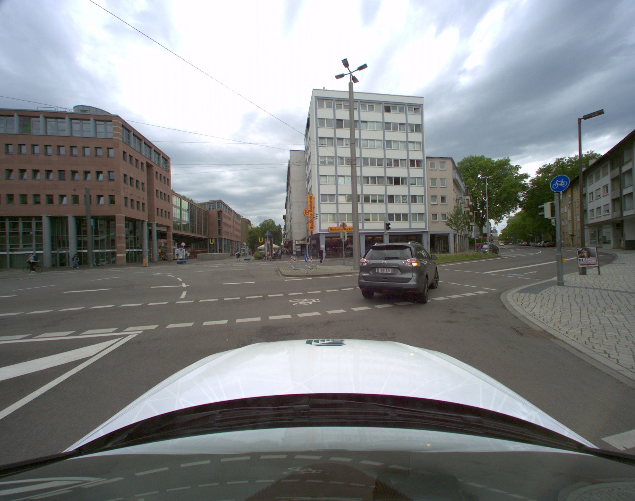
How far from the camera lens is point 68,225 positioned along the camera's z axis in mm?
30936

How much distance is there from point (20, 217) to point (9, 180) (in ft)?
15.4

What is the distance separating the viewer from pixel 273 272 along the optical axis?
17305 mm

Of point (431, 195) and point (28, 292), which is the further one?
point (431, 195)

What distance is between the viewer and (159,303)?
22.8ft

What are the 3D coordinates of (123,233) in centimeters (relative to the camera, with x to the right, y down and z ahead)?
(-2708, -208, 3238)

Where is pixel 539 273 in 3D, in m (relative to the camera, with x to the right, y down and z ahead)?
(11.27, 1.27, 12.31)

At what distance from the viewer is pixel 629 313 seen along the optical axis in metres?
4.97

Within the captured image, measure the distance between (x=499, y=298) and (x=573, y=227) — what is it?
200 feet

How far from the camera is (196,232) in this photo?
75.5m

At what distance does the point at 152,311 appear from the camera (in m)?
6.08

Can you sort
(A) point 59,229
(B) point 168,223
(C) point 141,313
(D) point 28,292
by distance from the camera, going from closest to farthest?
(C) point 141,313, (D) point 28,292, (A) point 59,229, (B) point 168,223

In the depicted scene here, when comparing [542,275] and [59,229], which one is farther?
[59,229]

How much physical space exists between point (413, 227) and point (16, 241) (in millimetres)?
53838

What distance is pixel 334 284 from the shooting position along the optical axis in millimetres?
10531

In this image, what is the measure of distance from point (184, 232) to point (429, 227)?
204ft

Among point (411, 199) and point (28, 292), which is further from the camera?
point (411, 199)

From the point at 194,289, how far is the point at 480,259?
23144 mm

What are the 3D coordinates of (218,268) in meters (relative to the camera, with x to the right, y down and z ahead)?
(-9.76, 1.85, 22.53)

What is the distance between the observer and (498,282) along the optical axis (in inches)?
398

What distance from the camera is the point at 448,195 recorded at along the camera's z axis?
38673mm

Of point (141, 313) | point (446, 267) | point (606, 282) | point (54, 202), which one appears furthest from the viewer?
point (54, 202)

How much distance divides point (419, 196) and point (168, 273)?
35103 mm
